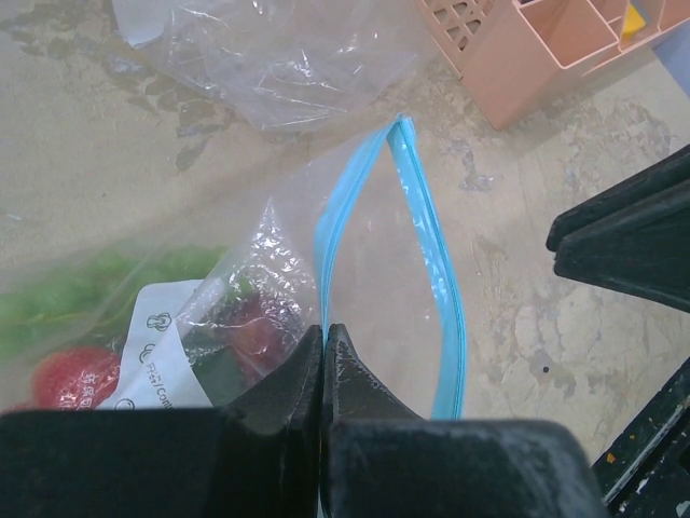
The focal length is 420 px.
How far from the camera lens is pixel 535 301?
363 mm

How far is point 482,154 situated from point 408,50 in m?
0.12

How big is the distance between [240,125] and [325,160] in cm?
7.2

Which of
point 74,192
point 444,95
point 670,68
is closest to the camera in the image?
point 74,192

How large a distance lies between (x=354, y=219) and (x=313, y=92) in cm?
12.0

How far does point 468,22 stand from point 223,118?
234 millimetres

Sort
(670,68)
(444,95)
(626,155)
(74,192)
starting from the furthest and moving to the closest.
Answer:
1. (670,68)
2. (626,155)
3. (444,95)
4. (74,192)

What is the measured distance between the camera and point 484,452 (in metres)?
0.03

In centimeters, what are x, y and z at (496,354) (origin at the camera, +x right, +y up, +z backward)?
(11.8, -7.4, -33.8)

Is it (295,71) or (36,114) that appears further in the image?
(295,71)

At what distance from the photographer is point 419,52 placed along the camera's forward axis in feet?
1.34

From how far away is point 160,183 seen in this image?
0.990ft

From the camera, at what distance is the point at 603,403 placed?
35.3 centimetres

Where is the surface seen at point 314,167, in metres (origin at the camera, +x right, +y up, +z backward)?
(-0.029, 0.076, -0.335)

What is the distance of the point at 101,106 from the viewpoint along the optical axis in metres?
0.31

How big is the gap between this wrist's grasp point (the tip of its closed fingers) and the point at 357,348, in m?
0.17

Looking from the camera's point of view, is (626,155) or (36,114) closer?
(36,114)

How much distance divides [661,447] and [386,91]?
15.53 inches

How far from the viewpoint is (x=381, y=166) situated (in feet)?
1.17

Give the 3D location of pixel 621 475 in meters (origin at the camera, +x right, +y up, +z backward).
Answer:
(0.221, -0.173, -0.338)

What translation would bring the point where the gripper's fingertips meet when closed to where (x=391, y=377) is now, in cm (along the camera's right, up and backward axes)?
(3.9, -5.9, -16.1)

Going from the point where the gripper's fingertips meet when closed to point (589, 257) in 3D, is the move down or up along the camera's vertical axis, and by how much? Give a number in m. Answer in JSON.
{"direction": "up", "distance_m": 0.026}

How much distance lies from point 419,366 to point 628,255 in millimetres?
214

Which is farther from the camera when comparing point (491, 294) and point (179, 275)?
point (491, 294)

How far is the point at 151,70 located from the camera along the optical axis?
32.5 cm

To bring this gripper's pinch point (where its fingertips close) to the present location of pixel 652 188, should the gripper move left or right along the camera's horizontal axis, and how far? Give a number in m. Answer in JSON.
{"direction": "right", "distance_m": 0.100}

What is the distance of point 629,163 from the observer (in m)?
0.45
